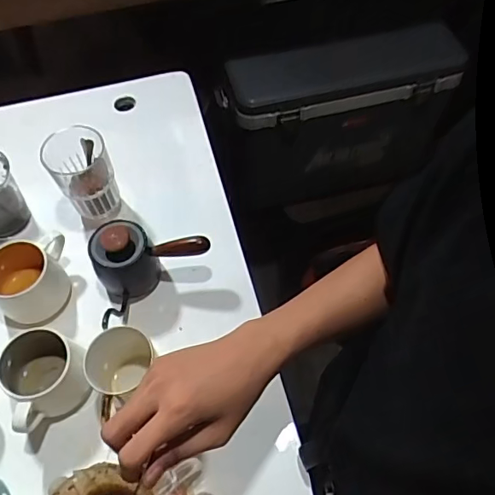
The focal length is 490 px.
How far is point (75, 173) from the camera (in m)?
0.61
